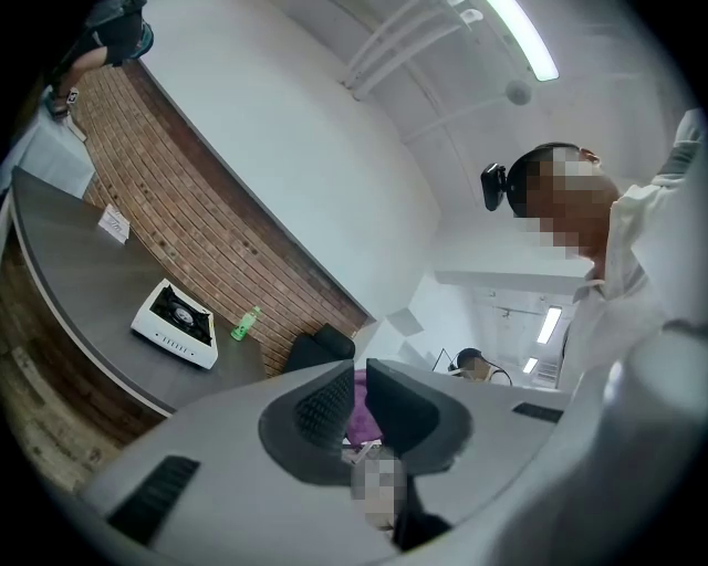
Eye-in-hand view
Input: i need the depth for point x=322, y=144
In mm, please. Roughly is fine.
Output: Roughly 1025 mm.
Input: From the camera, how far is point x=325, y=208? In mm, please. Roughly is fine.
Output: Roughly 1097 mm.
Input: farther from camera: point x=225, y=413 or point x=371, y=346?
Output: Point x=371, y=346.
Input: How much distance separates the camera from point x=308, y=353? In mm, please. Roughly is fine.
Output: Roughly 1082 mm.
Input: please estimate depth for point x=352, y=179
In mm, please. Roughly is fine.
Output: Roughly 1206 mm.
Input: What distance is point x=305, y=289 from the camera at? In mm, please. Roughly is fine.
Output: Roughly 1199 mm.
